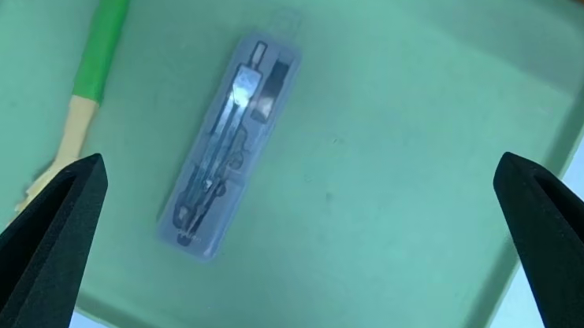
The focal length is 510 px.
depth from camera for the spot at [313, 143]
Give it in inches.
Its depth is about 11.3 in.
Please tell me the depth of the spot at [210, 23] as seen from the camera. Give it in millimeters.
285 mm from the camera.
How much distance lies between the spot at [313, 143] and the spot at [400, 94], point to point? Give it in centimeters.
Best guess: 5.6 cm.
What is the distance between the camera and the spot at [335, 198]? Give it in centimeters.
Estimated at 28.8 cm.
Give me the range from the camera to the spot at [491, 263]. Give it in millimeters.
Its depth is about 294 mm.
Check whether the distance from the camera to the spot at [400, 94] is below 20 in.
yes
